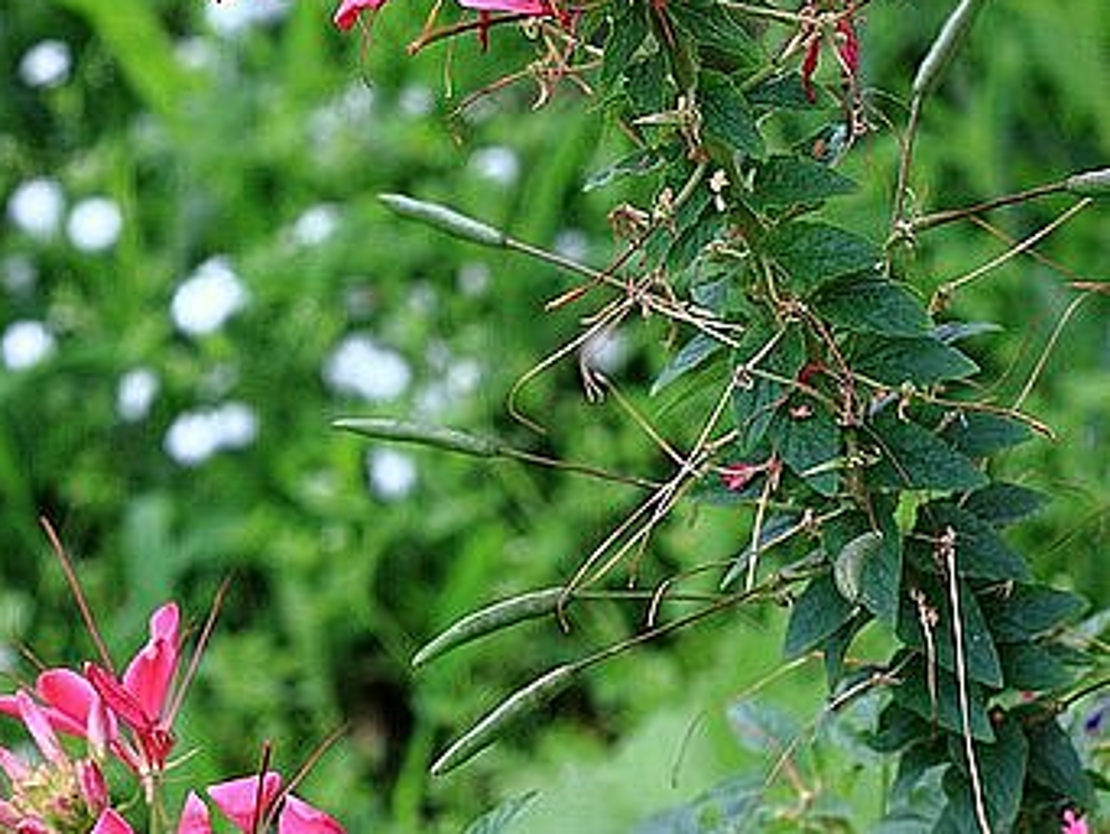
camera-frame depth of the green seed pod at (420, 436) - 0.92 meters
